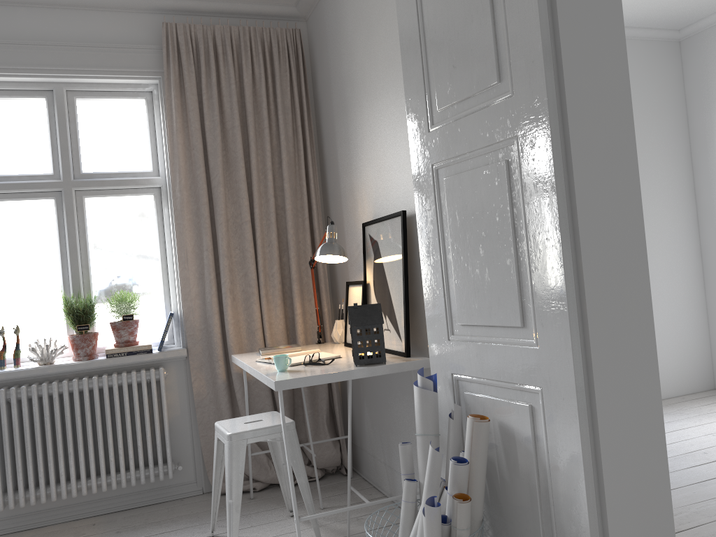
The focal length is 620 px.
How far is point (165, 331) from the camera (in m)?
3.417
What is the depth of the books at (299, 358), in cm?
283.9
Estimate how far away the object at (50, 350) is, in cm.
325.0
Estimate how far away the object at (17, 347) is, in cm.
321.3
